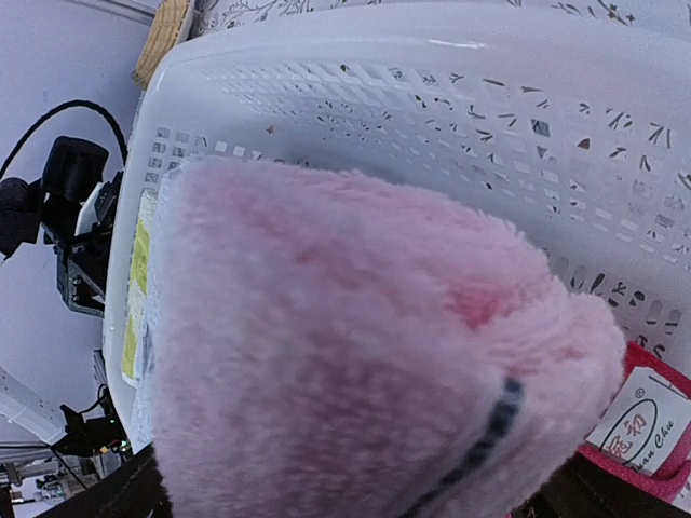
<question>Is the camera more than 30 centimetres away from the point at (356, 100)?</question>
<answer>no</answer>
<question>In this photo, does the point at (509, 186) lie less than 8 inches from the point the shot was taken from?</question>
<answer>yes</answer>
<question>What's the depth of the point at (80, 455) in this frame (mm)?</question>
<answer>The point at (80, 455) sits about 483 millimetres away.</answer>
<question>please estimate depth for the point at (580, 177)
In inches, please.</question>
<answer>4 inches, roughly.</answer>
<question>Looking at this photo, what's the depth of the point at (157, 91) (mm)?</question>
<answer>Looks like 195 millimetres.</answer>
